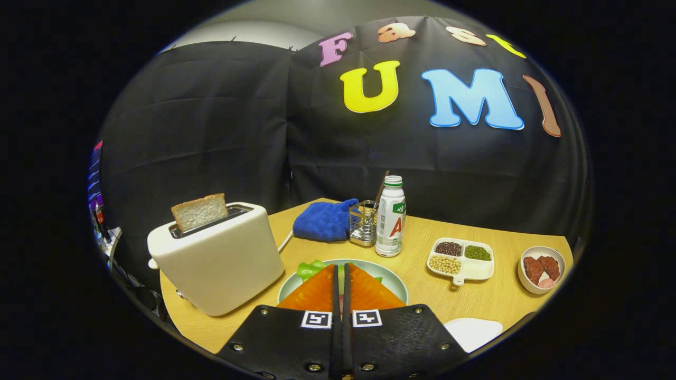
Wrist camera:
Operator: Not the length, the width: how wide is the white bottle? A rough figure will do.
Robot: ~2 in
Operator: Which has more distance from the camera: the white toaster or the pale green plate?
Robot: the pale green plate
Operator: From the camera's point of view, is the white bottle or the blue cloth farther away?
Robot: the blue cloth
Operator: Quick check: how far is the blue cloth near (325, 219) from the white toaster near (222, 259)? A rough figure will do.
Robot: ~12 in
